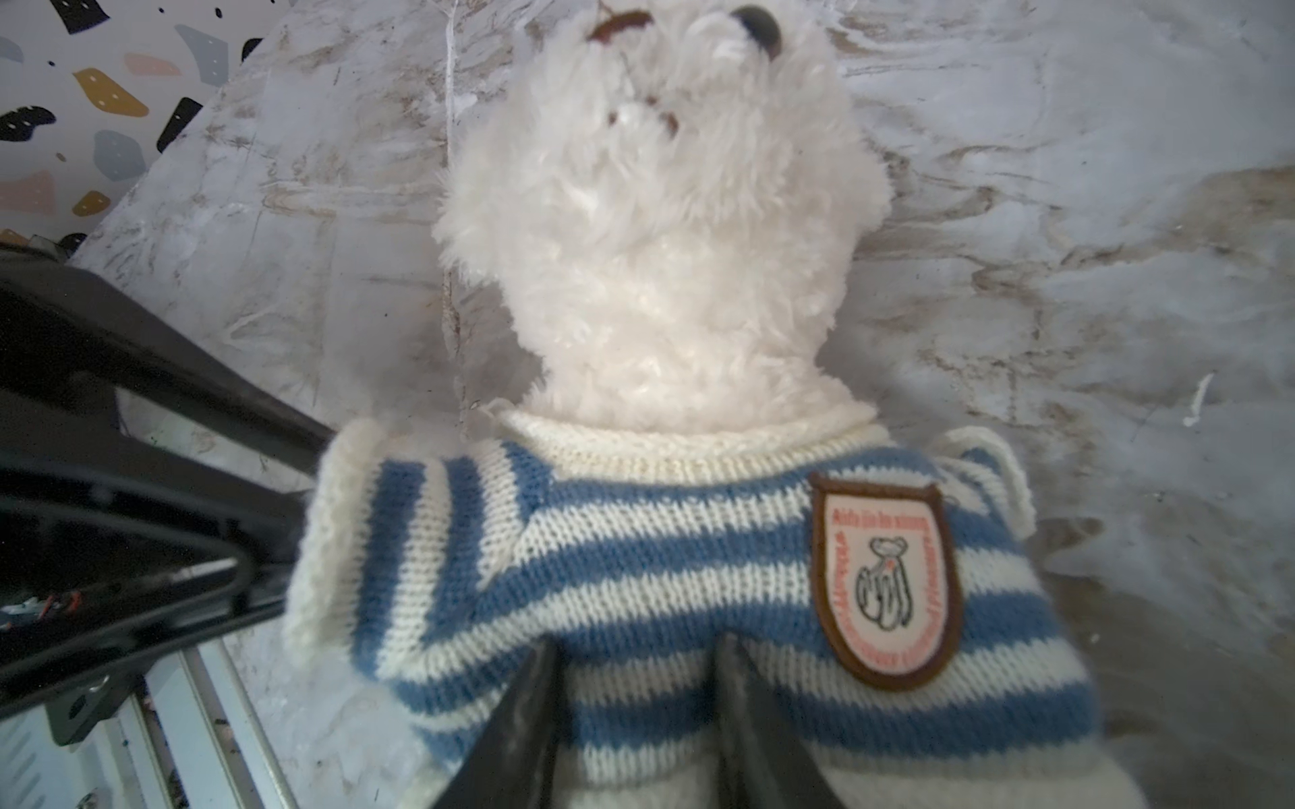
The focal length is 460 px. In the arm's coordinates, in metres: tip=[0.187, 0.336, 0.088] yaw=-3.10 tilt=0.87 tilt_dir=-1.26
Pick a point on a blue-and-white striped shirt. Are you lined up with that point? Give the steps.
Blue-and-white striped shirt: pixel (631, 559)
Going straight down, the gripper lands at: (632, 659)
Gap right in the image ≈ 0.005 m
Gap up in the image ≈ 0.018 m
Image right, in the arm's axes = (cos(yaw), sin(yaw)) = (cos(-3.10), sin(-3.10)) = (-0.999, -0.042)
Image up, in the arm's axes = (-sin(yaw), cos(yaw)) = (0.042, -0.999)
Move = gap right * image right + gap up * image up = 0.005 * (-0.999, -0.042) + 0.018 * (0.042, -0.999) = (-0.004, -0.018) m
Target = tip + move = (0.187, 0.336) + (-0.004, -0.018) = (0.183, 0.318) m
Length of the move = sqrt((-0.004)^2 + (-0.018)^2) = 0.018 m
Lined up (within 0.02 m)? 0.018 < 0.02, so yes
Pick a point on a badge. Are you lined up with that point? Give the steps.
Badge: pixel (883, 582)
Going straight down, the gripper lands at: (632, 659)
Gap right in the image ≈ 0.050 m
Gap up in the image ≈ 0.014 m
Image right, in the arm's axes = (cos(yaw), sin(yaw)) = (cos(-3.10), sin(-3.10)) = (-0.999, -0.042)
Image up, in the arm's axes = (-sin(yaw), cos(yaw)) = (0.042, -0.999)
Move = gap right * image right + gap up * image up = 0.050 * (-0.999, -0.042) + 0.014 * (0.042, -0.999) = (-0.049, -0.016) m
Target = tip + move = (0.187, 0.336) + (-0.049, -0.016) = (0.138, 0.320) m
Length of the move = sqrt((-0.049)^2 + (-0.016)^2) = 0.052 m
Lined up (within 0.02 m)? 0.052 >= 0.02, so no
